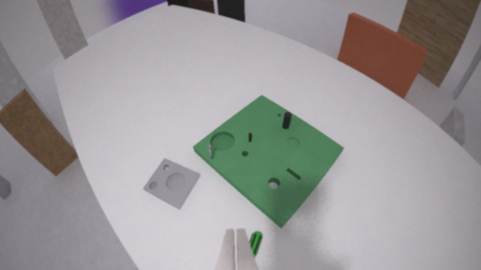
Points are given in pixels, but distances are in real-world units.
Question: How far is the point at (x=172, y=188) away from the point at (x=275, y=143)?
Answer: Approximately 20.8 cm

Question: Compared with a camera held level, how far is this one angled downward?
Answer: Approximately 51°

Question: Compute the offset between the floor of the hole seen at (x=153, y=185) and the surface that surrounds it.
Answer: Approximately 0.6 cm

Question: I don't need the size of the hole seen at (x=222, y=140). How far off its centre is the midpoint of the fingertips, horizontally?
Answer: Approximately 23.4 cm

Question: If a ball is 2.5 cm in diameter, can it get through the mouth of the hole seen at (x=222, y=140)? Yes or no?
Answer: Yes

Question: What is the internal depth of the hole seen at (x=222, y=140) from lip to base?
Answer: Approximately 1.1 cm

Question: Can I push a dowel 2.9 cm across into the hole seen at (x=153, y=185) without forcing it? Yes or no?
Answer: No

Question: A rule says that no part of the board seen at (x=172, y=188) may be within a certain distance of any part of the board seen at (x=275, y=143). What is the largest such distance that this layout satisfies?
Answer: Approximately 2.7 cm

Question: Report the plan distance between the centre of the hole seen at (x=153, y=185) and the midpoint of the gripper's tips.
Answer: Approximately 21.2 cm

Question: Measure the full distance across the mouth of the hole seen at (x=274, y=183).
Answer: Approximately 2.1 cm

